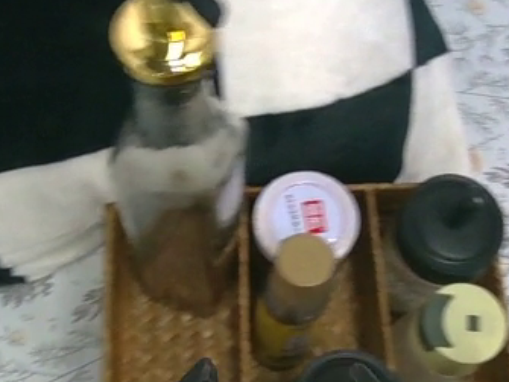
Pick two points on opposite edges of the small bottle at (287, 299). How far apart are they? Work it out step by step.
Actual size ≈ 3.2 cm
Opposite edges: (264, 291), (321, 312)
Size in the image = √((321 − 264)² + (312 − 291)²) = 61 px
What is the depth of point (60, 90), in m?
0.32
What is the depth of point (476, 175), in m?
0.52
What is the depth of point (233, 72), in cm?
35.3
